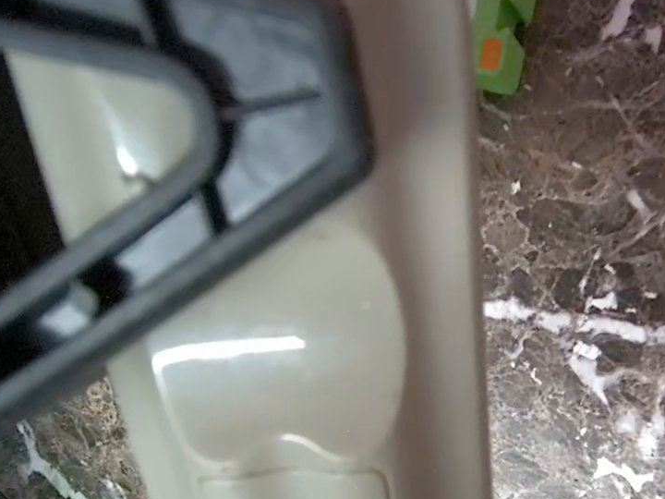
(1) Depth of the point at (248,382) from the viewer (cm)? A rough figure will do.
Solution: 8 cm
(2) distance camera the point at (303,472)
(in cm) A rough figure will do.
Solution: 8 cm
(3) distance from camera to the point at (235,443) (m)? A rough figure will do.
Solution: 0.08 m
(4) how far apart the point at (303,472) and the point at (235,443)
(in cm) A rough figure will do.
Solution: 1 cm
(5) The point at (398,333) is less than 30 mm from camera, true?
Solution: No
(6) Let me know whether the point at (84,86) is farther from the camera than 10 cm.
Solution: No
